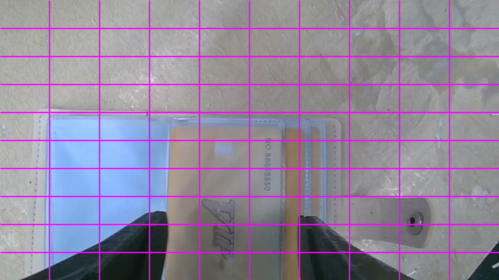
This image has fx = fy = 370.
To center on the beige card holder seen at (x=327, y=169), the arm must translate right.
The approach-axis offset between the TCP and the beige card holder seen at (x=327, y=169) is 0.044 metres.
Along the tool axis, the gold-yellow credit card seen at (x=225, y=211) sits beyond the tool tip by 0.017 metres.
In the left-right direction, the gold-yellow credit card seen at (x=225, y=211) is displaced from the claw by 0.004 metres to the left.
